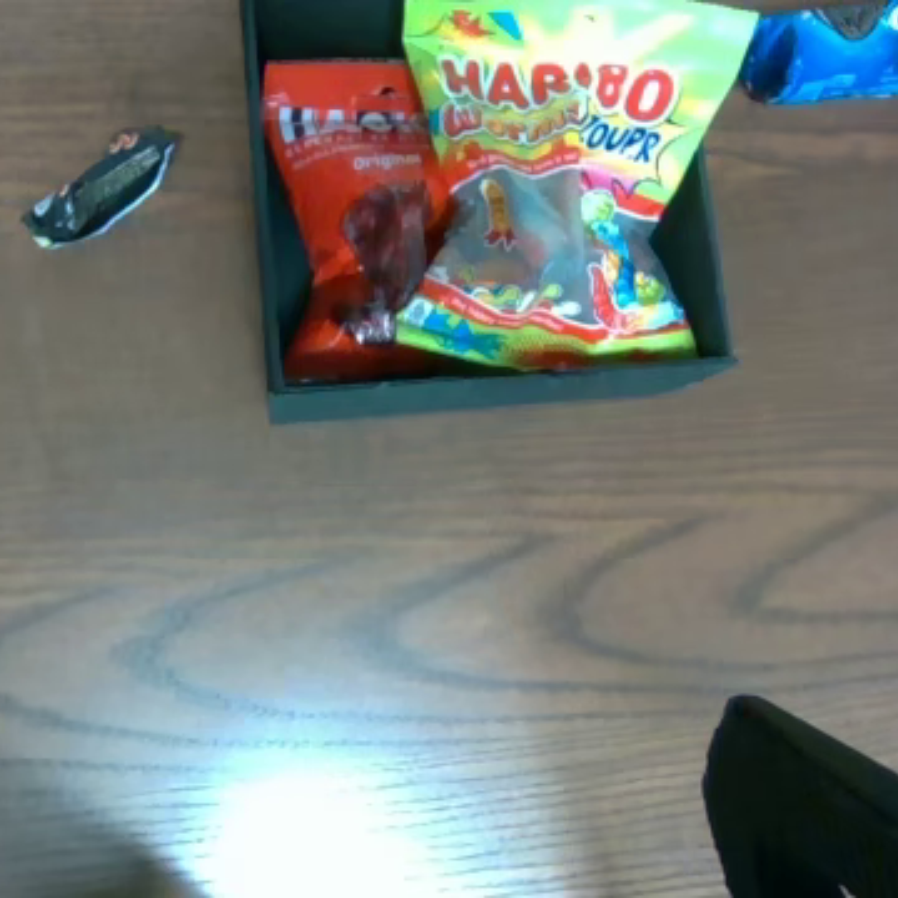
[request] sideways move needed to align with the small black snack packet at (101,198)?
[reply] 11.2 centimeters to the left
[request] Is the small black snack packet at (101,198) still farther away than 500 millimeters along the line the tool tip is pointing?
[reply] no
